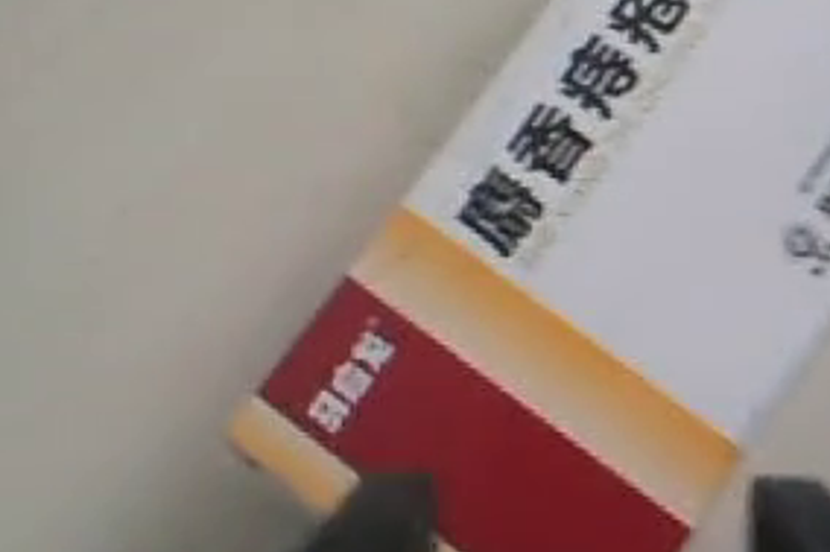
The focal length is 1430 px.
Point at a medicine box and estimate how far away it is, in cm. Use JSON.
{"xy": [641, 220], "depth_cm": 18.2}
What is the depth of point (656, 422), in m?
0.18
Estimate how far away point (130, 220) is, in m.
0.23
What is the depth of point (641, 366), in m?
0.18
